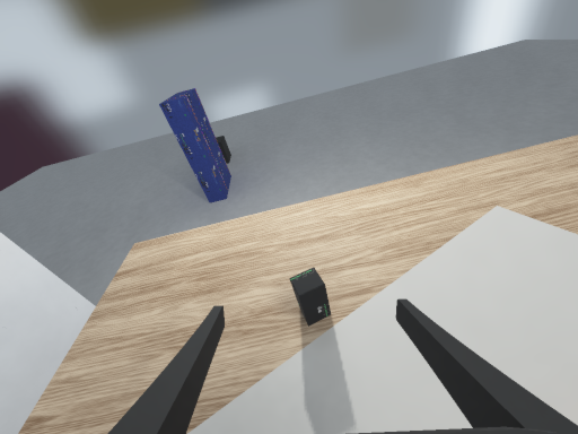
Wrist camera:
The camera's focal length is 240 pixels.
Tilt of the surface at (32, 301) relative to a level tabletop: 90°
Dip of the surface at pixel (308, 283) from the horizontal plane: 1°
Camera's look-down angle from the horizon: 37°
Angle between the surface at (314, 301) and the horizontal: 90°
